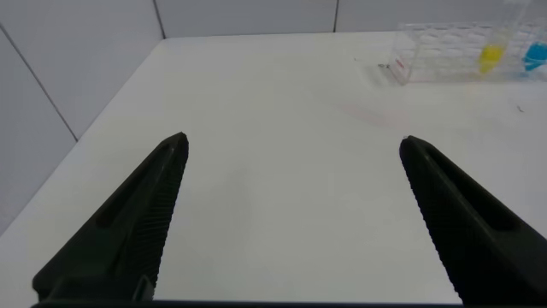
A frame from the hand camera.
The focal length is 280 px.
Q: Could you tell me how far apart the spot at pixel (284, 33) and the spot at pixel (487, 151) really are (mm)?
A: 462mm
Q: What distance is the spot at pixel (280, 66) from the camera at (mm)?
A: 501mm
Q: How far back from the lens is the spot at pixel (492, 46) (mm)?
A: 421mm
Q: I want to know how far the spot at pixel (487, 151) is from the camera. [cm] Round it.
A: 33cm
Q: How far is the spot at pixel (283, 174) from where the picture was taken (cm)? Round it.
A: 32cm
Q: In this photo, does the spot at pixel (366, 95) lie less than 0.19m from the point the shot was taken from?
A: no
